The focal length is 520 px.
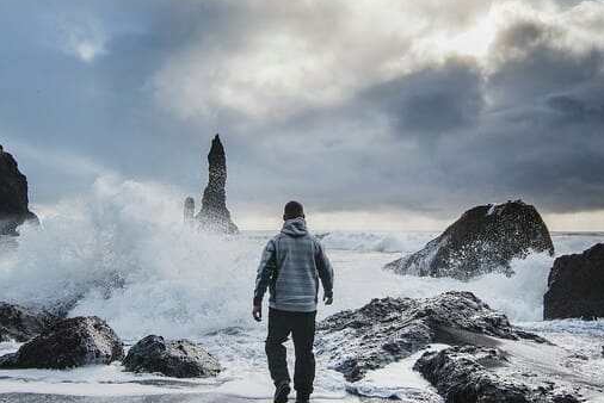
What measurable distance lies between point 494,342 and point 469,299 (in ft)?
4.84

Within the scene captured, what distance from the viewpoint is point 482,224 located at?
64.0ft

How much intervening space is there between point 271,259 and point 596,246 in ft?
34.1

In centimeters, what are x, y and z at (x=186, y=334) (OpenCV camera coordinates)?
(-244, 282, 1107)

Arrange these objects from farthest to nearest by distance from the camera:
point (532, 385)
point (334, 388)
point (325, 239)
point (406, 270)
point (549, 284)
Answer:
1. point (325, 239)
2. point (406, 270)
3. point (549, 284)
4. point (334, 388)
5. point (532, 385)

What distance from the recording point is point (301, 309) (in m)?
5.79

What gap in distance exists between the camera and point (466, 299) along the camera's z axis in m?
9.67

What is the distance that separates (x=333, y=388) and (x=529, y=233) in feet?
49.1

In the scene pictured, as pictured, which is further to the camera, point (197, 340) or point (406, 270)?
point (406, 270)

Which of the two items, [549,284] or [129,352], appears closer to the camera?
[129,352]

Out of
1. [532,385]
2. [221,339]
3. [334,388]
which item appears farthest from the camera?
[221,339]

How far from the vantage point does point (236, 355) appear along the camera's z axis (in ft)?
28.6

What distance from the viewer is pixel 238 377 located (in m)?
6.98

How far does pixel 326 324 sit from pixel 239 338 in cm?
174

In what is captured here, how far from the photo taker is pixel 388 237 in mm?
59236

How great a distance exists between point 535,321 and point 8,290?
1382 cm

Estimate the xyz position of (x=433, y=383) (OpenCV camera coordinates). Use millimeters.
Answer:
(1535, 2131, 6212)

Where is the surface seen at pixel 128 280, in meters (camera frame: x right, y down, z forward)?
(-4.75, 2.18, 14.19)

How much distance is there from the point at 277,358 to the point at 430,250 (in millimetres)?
16412

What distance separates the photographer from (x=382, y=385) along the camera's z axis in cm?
619

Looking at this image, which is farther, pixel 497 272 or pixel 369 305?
pixel 497 272

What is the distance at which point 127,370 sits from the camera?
6.99 metres

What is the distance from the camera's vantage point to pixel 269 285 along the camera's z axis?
594 cm
